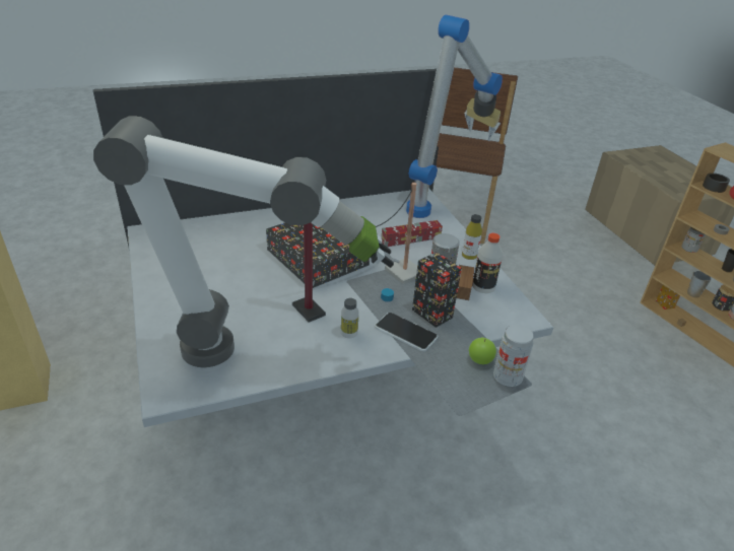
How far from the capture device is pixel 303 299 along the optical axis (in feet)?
5.102

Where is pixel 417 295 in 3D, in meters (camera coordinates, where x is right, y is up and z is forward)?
(0.131, -0.052, 1.524)

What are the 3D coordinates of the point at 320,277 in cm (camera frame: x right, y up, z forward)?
(-12.7, -0.6, 161.8)

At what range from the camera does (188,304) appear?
128.2 centimetres

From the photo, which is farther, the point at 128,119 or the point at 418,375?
the point at 418,375

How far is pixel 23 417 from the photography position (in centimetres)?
227.7

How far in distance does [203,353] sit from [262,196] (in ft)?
1.443

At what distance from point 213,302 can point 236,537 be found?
996 mm

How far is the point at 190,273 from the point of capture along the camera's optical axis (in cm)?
124.7

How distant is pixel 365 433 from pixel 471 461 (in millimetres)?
412

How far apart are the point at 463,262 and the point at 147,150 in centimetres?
98.1

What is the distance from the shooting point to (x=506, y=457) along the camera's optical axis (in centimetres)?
223.5

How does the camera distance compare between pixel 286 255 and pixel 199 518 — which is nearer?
pixel 286 255

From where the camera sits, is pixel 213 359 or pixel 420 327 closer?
pixel 213 359

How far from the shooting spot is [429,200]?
2.055 m

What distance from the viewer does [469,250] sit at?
5.749 ft

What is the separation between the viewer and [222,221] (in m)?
1.874

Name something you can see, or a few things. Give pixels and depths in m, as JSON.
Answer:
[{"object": "box", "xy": [436, 288], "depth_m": 1.456}, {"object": "bottle", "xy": [472, 237], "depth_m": 1.726}, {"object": "jar", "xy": [514, 355], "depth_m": 1.298}]
